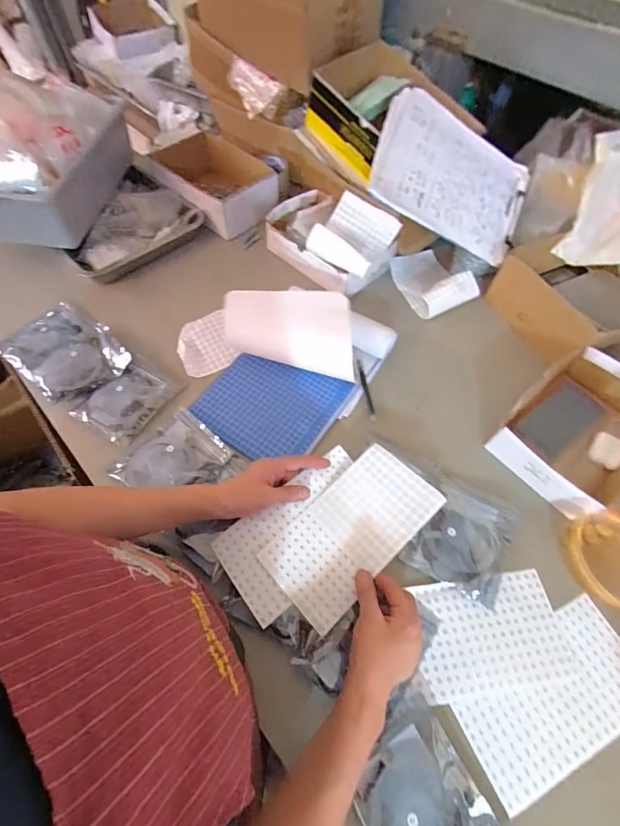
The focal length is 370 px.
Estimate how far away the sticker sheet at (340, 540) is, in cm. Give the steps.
Edges: (287, 598), (415, 471)
Physical span ~ 23.7 cm
Span in pixels = sqrt((415 - 287)**2 + (598 - 471)**2) = 180 px
Depth = focal length * physical span / span in pixels = 370 * 23.7 / 180 = 48.7 cm
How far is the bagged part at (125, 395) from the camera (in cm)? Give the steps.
Edges: (97, 430), (159, 368)
Physical span ~ 14.6 cm
Span in pixels = sqrt((159 - 97)**2 + (430 - 368)**2) = 88 px
Depth = focal length * physical span / span in pixels = 370 * 14.6 / 88 = 61.4 cm
